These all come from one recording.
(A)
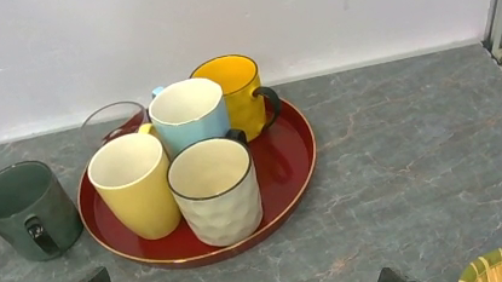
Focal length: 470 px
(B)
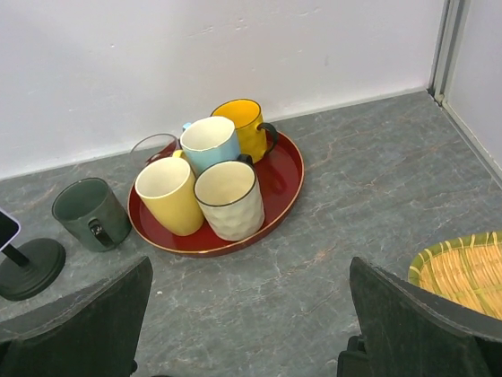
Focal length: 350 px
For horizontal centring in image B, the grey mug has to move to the right.
